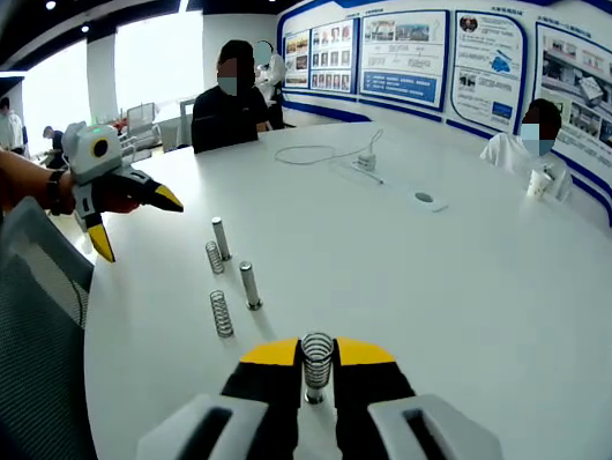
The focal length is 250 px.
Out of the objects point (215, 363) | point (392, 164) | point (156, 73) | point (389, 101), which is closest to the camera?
point (215, 363)

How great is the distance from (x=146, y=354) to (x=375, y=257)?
0.952ft

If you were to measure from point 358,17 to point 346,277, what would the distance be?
320.5 centimetres

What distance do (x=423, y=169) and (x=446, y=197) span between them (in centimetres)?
16.3

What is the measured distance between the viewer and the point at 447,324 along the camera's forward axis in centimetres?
21.0

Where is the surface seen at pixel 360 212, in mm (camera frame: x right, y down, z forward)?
(90, -29, 394)

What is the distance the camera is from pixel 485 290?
24.0 centimetres

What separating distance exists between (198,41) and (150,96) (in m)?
1.299

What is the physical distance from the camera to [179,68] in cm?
318.5

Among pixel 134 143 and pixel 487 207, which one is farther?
pixel 134 143

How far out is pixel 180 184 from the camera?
1.653ft

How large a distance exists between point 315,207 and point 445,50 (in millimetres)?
2216

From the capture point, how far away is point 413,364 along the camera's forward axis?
17.8 cm

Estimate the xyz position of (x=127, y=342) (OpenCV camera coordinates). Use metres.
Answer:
(-0.188, 0.118, 0.184)

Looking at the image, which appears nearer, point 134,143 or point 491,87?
point 491,87

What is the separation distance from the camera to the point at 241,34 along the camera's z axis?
132.62 inches

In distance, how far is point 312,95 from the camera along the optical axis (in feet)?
11.396

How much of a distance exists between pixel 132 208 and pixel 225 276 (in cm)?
17.2

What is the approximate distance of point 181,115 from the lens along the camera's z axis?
4.356ft

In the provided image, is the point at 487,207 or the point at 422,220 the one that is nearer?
the point at 422,220

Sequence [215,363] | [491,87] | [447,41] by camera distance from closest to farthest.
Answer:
[215,363]
[491,87]
[447,41]

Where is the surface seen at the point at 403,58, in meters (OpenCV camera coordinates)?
(0.966, -1.737, 1.871)

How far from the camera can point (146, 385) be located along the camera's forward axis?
5.97 inches
